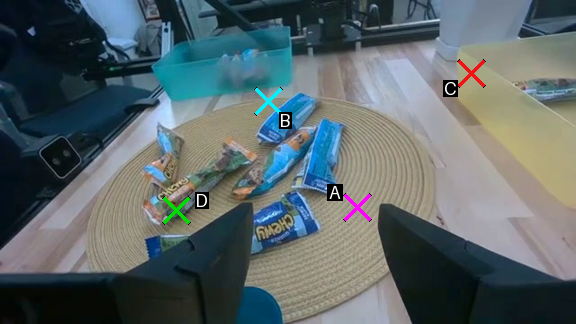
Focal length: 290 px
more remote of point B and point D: Point B.
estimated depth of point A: 26.1 centimetres.
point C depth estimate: 36.2 centimetres.
